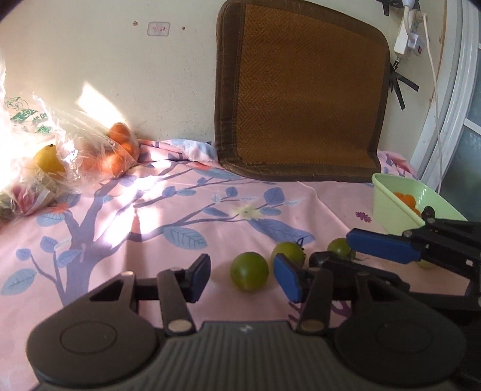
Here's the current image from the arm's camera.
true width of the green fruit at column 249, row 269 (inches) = 1.1
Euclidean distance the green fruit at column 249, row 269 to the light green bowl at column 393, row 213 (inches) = 8.3
